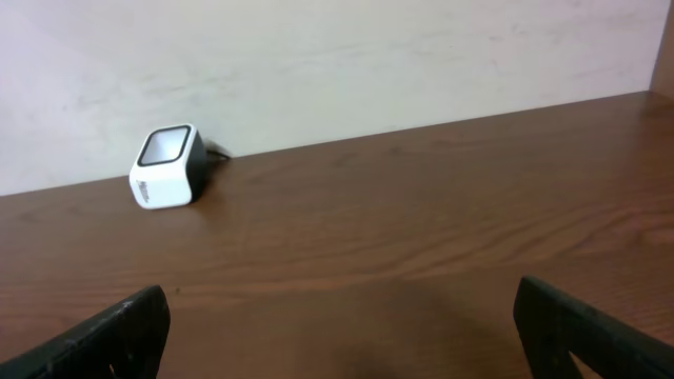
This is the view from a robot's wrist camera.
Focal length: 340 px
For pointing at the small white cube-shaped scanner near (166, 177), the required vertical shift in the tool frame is down.
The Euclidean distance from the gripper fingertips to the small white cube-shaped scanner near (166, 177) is 44.8 cm.
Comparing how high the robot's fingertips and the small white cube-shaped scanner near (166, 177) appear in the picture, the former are lower.
